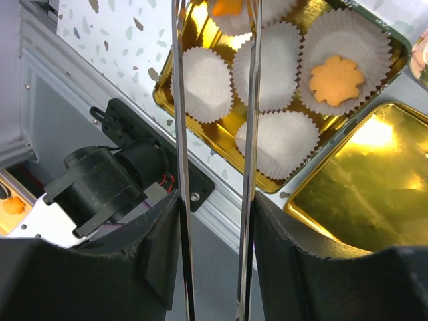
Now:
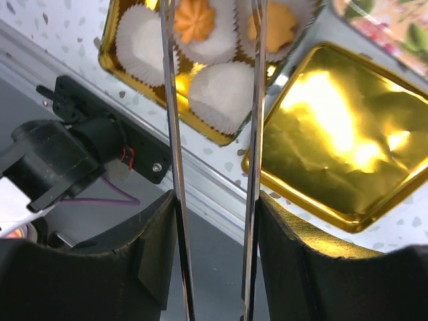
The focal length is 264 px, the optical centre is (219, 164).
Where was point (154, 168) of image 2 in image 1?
[192, 197]
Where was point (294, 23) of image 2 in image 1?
[362, 80]
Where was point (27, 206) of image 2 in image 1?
[73, 232]
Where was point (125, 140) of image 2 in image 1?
[167, 166]
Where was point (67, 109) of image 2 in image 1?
[116, 132]
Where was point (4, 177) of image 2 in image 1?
[54, 202]
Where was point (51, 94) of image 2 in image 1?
[102, 116]
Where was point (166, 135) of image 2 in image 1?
[208, 166]
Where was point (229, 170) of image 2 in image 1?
hidden
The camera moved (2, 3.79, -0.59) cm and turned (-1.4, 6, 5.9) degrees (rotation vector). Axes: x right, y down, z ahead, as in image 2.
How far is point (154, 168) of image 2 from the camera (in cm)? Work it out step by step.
Match in image 1: (192, 197)
Lens distortion: small
Corrected for the turn = (192, 197) rotated by (1.4, -6, -5.9) degrees = (167, 195)
Disparity in y = 195 - 168 = 27 px
Pixels from centre = 195 - 164 = 31 px
Depth = (focal length * move down - pixels from centre * move ahead) / disparity = (264 * 3.79 - 31 * (-0.59)) / 27 = (1000.56 - (-18.29)) / 27 = 1018.85 / 27 = 37.7 cm
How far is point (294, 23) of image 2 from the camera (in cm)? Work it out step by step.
Match in image 1: (362, 80)
Lens distortion: small
Corrected for the turn = (362, 80) rotated by (1.4, -6, -5.9) degrees = (320, 65)
Disparity in y = 65 - 23 = 42 px
Pixels from centre = 65 - 164 = -99 px
Depth = (focal length * move down - pixels from centre * move ahead) / disparity = (264 * 3.79 - (-99) * (-0.59)) / 42 = (1000.56 - 58.41) / 42 = 942.15 / 42 = 22.4 cm
